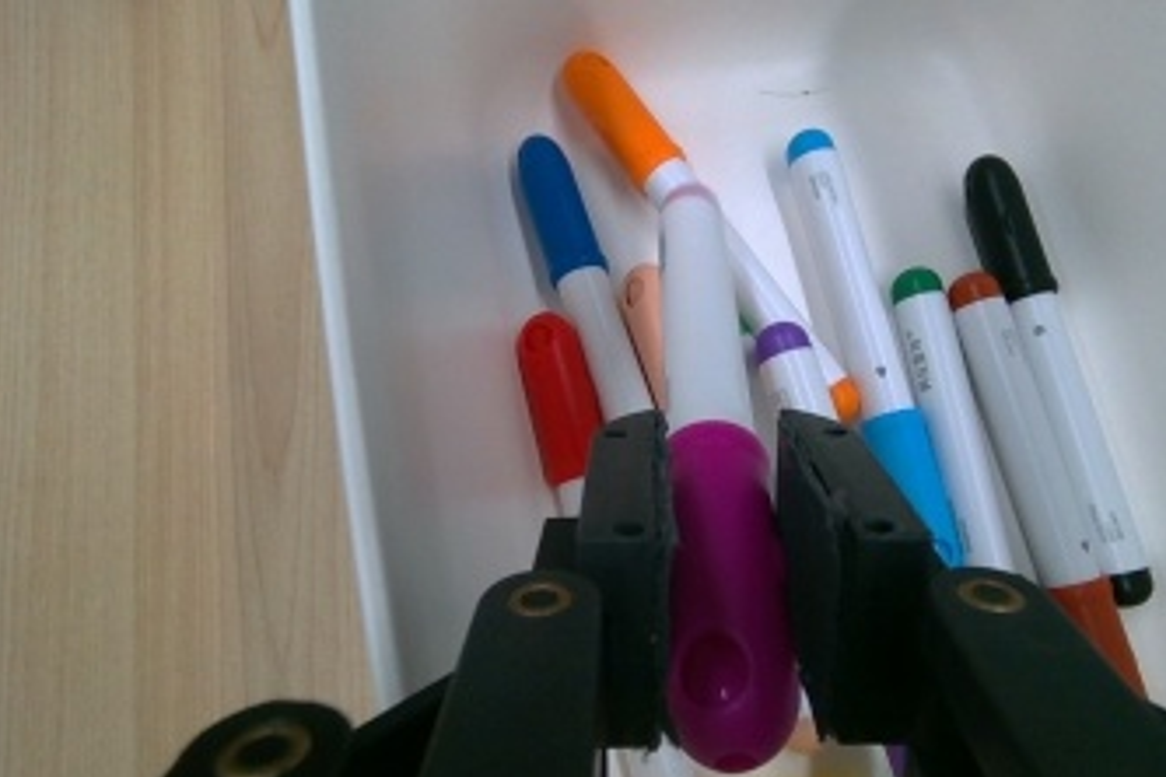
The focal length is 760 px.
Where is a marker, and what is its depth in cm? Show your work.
Location: (1013, 257)
Edge pixels: (978, 159), (1138, 603)
Span in the image = √((1138 − 978)² + (603 − 159)²) = 472 px
Physical span ≈ 13.4 cm
Distance from the camera = focal length × physical span ÷ span in the image = 760 × 13.4 ÷ 472 = 21.6 cm
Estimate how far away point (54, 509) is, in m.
0.209
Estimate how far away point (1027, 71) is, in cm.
22.3
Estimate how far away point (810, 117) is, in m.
0.245
